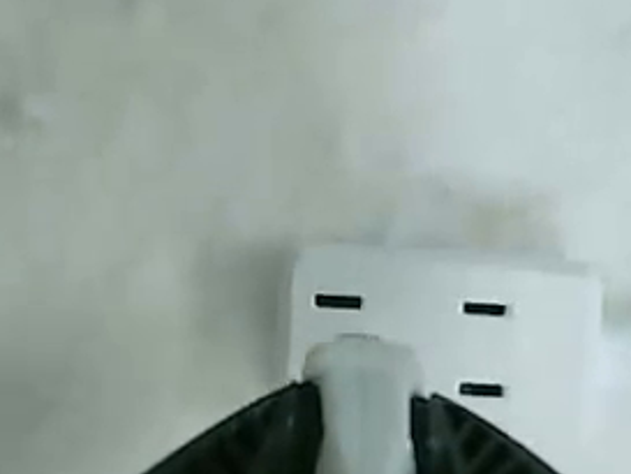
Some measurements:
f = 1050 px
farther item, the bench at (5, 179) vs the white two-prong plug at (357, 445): bench
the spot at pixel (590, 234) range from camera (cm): 17.2
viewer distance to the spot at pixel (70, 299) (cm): 17.3
